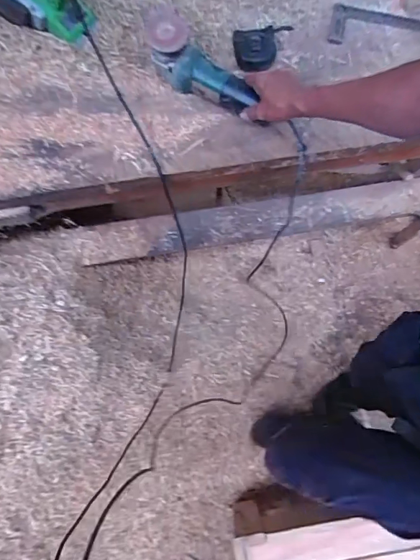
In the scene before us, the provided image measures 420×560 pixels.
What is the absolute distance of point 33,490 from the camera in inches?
42.08

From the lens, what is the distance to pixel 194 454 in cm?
133.4

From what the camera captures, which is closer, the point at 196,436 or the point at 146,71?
the point at 146,71

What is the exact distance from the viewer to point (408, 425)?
0.668 m

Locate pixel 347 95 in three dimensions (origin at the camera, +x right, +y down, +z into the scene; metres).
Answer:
(0.190, -0.255, 0.559)

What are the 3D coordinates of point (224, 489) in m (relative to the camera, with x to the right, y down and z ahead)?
(0.044, 0.653, 1.330)

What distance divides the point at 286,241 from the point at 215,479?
2.704 ft

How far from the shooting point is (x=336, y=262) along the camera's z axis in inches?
58.49

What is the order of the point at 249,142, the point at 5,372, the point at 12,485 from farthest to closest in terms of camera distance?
the point at 12,485, the point at 5,372, the point at 249,142

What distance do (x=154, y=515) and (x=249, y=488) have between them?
303 mm

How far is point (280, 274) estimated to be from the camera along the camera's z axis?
150.2 cm

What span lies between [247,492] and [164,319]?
0.601 metres

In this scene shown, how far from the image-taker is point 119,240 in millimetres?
1138

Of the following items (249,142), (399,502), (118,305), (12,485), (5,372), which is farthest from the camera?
(118,305)

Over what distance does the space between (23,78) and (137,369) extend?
81.9 cm

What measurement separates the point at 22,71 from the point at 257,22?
49.4 cm

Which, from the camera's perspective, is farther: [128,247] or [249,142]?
[128,247]

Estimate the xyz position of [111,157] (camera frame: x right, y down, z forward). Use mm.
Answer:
(-191, -240, 788)

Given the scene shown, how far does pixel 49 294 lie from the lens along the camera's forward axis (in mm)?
1028

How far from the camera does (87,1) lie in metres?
0.811

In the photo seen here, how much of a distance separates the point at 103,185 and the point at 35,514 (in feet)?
2.913

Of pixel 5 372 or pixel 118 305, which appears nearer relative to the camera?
pixel 5 372

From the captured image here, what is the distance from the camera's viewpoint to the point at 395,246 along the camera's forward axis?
1.402 metres
